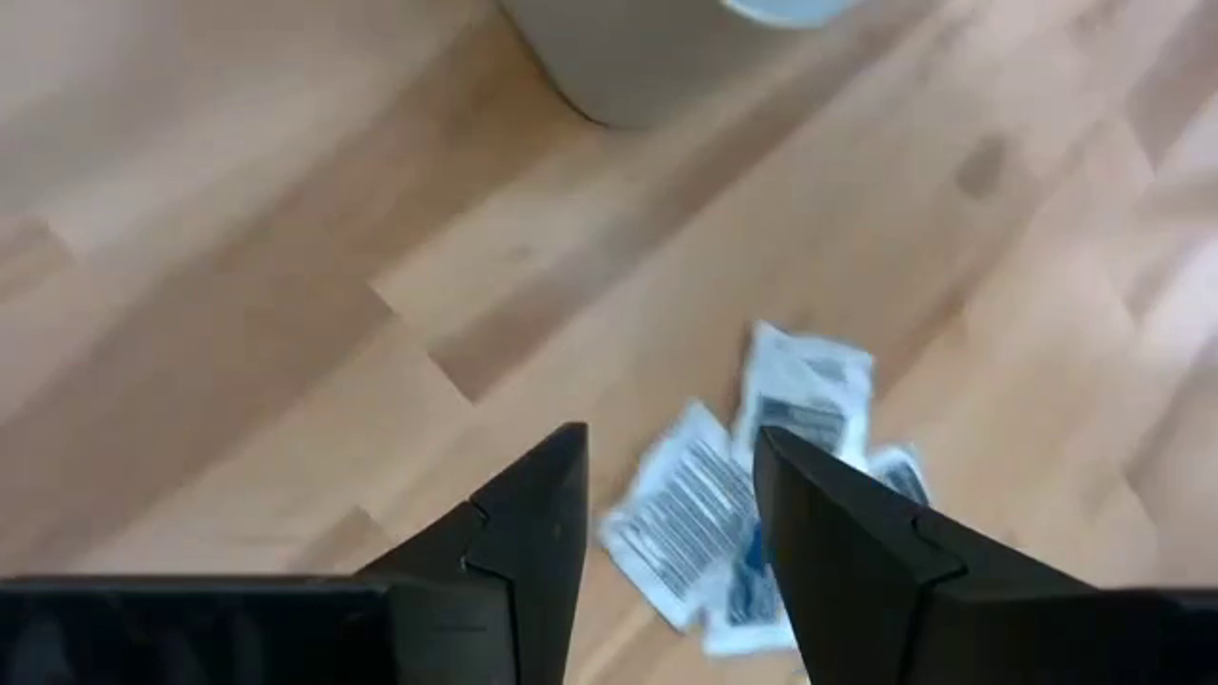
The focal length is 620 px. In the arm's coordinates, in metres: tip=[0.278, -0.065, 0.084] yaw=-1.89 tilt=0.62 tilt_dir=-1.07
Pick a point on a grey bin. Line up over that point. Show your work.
Grey bin: pixel (636, 56)
Where the gripper would land: (529, 435)
Offset right in the picture ≈ 0.009 m
Offset up in the picture ≈ 0.093 m
Picture right, in the arm's axes = (cos(yaw), sin(yaw)) = (cos(-1.89), sin(-1.89)) = (-0.314, -0.949)
Picture up, in the arm's axes = (-sin(yaw), cos(yaw)) = (0.949, -0.314)
Move = offset right · picture right + offset up · picture up = 0.009 · (-0.314, -0.949) + 0.093 · (0.949, -0.314) = (0.085, -0.038) m
Goal = tip + move = (0.278, -0.065) + (0.085, -0.038) = (0.363, -0.103) m
Length of the move = √(0.085² + (-0.038)²) = 0.093 m
Lined up before moving (within 0.02 m)? 0.093 ≥ 0.02, so no
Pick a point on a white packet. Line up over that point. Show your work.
White packet: pixel (674, 531)
Where the gripper would land: (529, 435)
Offset right in the picture ≈ 0.046 m
Offset up in the picture ≈ -0.031 m
Picture right, in the arm's axes = (cos(yaw), sin(yaw)) = (cos(-1.89), sin(-1.89)) = (-0.314, -0.949)
Picture up, in the arm's axes = (-sin(yaw), cos(yaw)) = (0.949, -0.314)
Move = offset right · picture right + offset up · picture up = 0.046 · (-0.314, -0.949) + (-0.031) · (0.949, -0.314) = (-0.044, -0.034) m
Goal = tip + move = (0.278, -0.065) + (-0.044, -0.034) = (0.234, -0.099) m
Length of the move = √((-0.044)² + (-0.034)²) = 0.056 m
Lined up before moving (within 0.02 m)? 0.056 ≥ 0.02, so no
